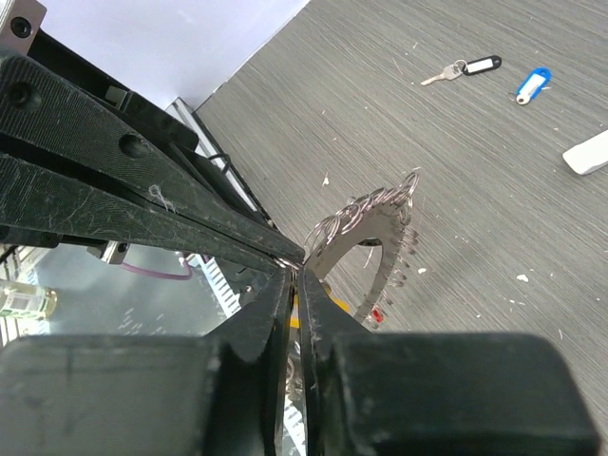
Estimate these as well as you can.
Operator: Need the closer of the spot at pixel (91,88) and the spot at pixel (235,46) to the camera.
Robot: spot at pixel (91,88)
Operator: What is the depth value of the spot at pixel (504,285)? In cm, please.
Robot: 40.8
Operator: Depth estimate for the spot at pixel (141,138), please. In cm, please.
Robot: 12.7
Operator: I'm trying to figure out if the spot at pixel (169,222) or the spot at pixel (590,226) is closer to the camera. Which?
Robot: spot at pixel (169,222)
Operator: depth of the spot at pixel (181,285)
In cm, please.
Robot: 59.6
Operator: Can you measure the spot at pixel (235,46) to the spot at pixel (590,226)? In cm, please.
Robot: 65.9
